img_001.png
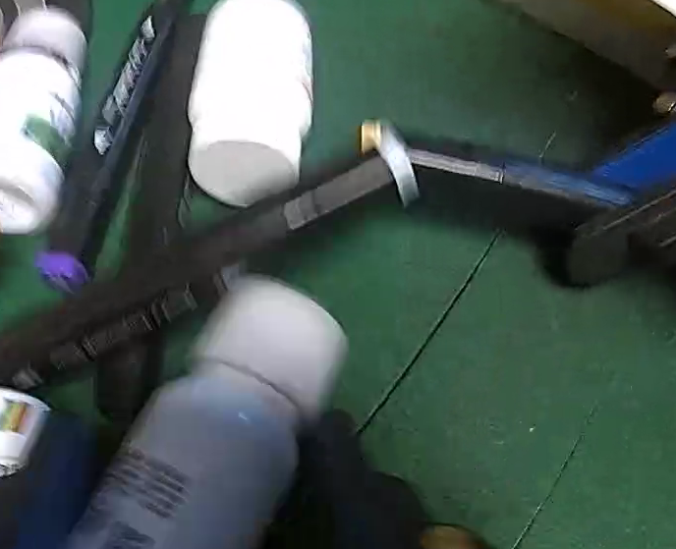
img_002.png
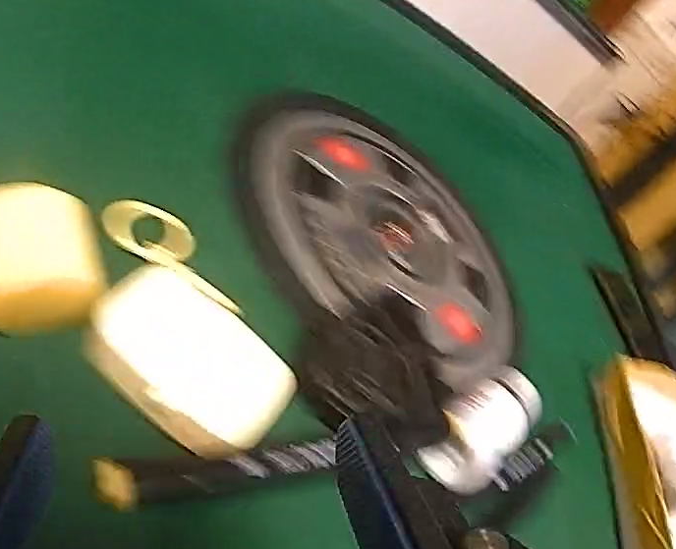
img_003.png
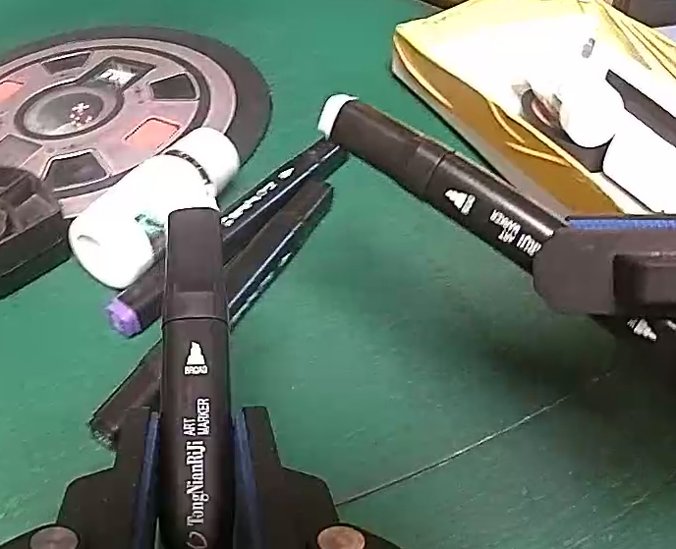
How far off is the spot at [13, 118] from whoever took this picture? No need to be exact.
The range from the camera to the spot at [13, 118] is 31 cm.
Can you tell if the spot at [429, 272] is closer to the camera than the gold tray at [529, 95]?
Yes
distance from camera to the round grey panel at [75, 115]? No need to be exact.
The range from the camera to the round grey panel at [75, 115] is 31 cm.
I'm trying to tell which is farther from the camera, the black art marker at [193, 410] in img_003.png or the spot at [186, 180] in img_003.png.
Between the black art marker at [193, 410] in img_003.png and the spot at [186, 180] in img_003.png, the object deeper in the scene is the spot at [186, 180] in img_003.png.
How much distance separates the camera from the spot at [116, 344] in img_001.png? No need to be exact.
Seen from the camera, the spot at [116, 344] in img_001.png lies at a depth of 13 cm.
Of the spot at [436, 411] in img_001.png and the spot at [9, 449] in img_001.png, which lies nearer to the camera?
Of the spot at [436, 411] in img_001.png and the spot at [9, 449] in img_001.png, the shallower in depth is the spot at [9, 449] in img_001.png.
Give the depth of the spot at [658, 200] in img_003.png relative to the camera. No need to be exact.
The estimated depth of the spot at [658, 200] in img_003.png from the camera is 28 cm.
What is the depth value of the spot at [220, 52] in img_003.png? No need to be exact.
The spot at [220, 52] in img_003.png appears at a camera distance of 37 cm.
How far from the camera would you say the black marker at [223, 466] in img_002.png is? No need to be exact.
The black marker at [223, 466] in img_002.png has a depth from the camera of 18 cm.
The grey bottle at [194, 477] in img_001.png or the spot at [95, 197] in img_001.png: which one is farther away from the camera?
Measured from the camera, the farther of the grey bottle at [194, 477] in img_001.png and the spot at [95, 197] in img_001.png is the spot at [95, 197] in img_001.png.
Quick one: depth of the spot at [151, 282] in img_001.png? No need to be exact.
The distance from the camera to the spot at [151, 282] in img_001.png is 13 cm.
